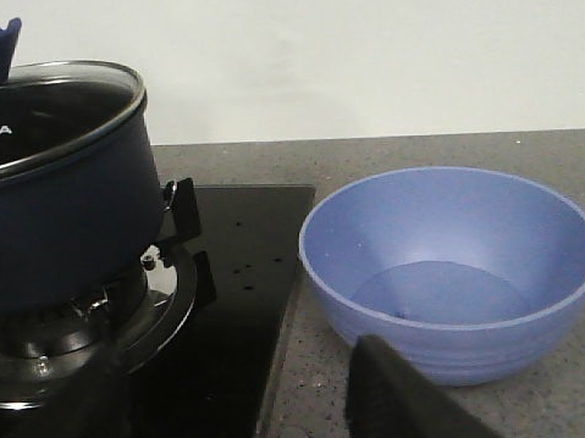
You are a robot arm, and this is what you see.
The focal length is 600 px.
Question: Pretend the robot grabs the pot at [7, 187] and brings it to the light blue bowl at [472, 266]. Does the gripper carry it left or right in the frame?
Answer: Right

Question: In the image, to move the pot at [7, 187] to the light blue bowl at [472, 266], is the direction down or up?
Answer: Down

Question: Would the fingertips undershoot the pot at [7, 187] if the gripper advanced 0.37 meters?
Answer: No

